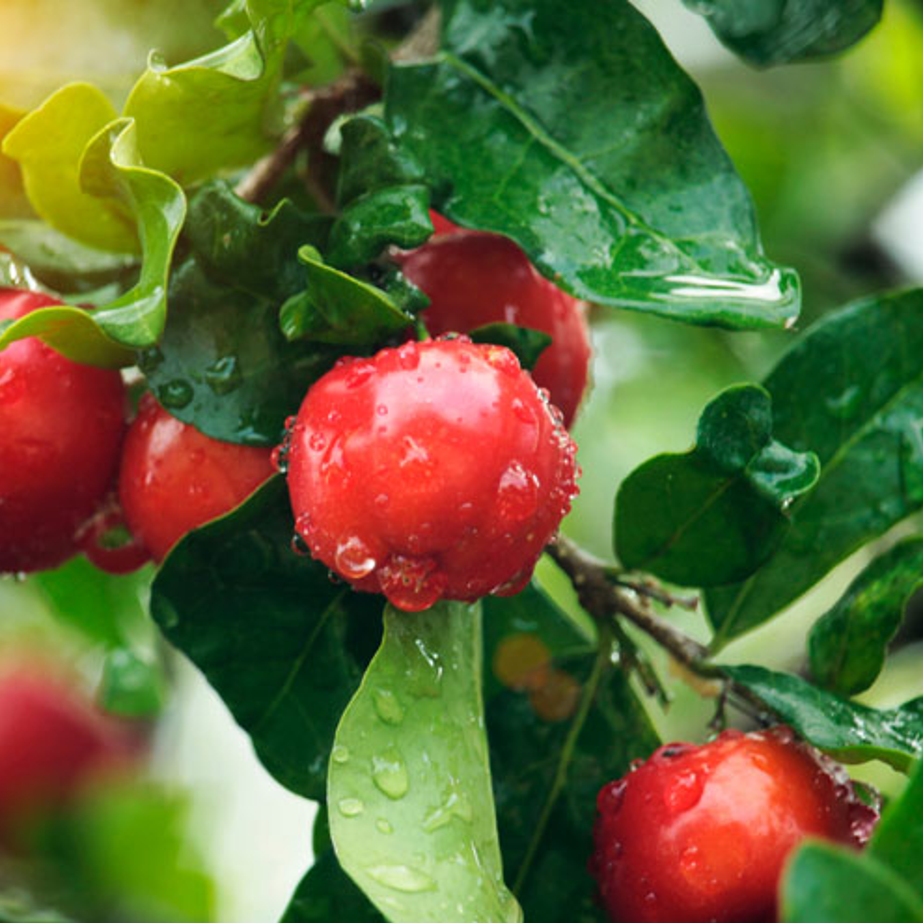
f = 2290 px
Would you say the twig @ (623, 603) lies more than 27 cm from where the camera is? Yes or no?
no
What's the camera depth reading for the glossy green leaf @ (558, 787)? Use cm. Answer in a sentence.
The range from the camera to the glossy green leaf @ (558, 787) is 18.2 cm.
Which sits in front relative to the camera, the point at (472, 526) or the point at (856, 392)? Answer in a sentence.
Of the point at (472, 526) and the point at (856, 392), the lower depth value goes to the point at (472, 526).
